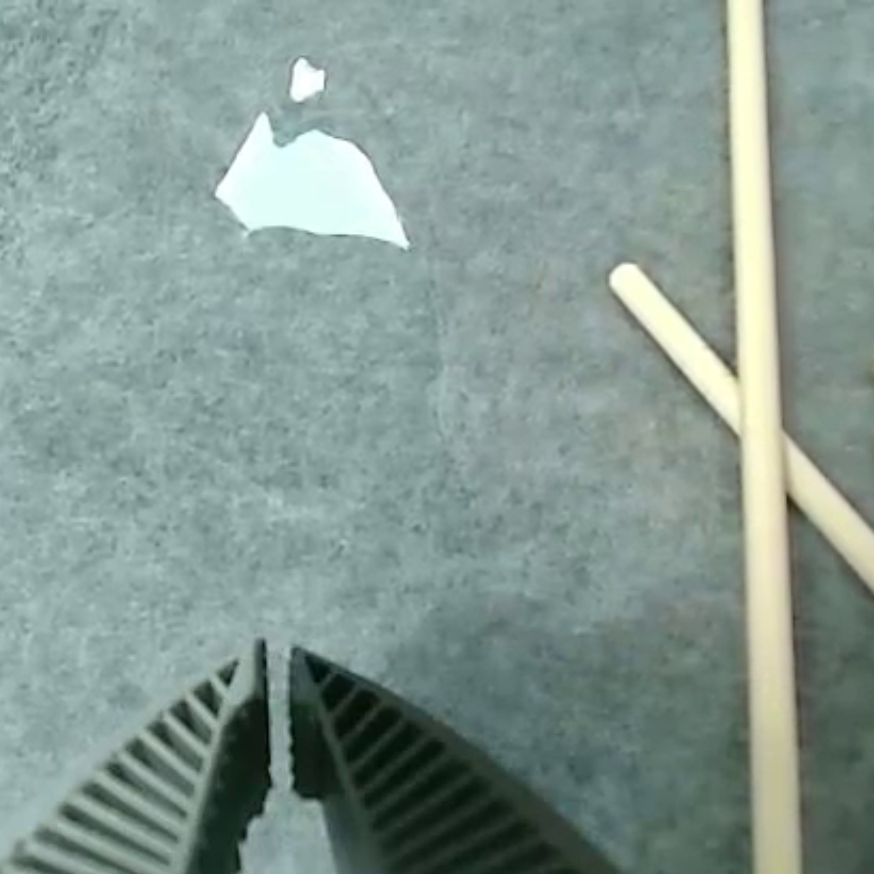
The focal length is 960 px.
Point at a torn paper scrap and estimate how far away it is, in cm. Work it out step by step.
Location: (316, 182)
Endpoints: (310, 231), (321, 134)
Span in the image = sqrt((321 - 310)^2 + (231 - 134)^2) = 98 px
Real span ≈ 1.7 cm
Distance = focal length * real span / span in the image = 960 * 1.7 / 98 = 16.7 cm
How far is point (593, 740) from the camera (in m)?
0.14
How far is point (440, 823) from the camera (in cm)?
9.7
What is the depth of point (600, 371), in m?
0.15
